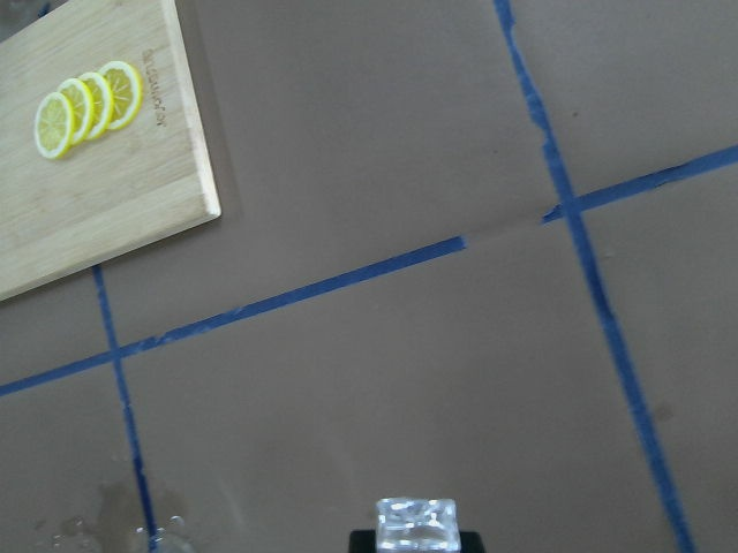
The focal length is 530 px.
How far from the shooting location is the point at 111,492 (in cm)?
46.8

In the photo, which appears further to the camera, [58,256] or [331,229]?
[58,256]

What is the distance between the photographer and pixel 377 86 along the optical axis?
39.8 centimetres

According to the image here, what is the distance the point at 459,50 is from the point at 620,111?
118mm

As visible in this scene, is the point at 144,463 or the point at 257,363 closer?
the point at 257,363

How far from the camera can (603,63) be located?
1.129 ft

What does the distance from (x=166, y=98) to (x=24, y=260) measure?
209 millimetres

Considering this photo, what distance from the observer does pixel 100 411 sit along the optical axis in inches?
18.76

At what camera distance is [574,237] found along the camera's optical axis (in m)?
0.346

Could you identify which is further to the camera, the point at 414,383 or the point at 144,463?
the point at 144,463

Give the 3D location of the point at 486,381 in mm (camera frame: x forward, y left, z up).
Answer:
(362, -78, -73)

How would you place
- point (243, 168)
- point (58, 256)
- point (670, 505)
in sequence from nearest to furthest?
point (670, 505)
point (243, 168)
point (58, 256)

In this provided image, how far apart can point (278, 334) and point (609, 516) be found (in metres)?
0.259

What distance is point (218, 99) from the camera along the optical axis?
0.447 metres

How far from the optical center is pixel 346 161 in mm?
404

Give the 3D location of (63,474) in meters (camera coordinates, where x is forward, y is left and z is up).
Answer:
(0.488, 0.282, -0.183)

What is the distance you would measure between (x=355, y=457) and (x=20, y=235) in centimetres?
37.6

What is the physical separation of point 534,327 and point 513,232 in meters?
0.065

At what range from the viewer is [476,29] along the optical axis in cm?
37.4

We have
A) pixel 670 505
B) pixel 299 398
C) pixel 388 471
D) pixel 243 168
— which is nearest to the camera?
pixel 670 505

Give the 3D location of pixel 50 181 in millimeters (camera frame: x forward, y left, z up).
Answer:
(487, 293, 86)

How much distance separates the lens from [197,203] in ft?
1.406

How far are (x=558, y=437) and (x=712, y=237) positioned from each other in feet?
0.506
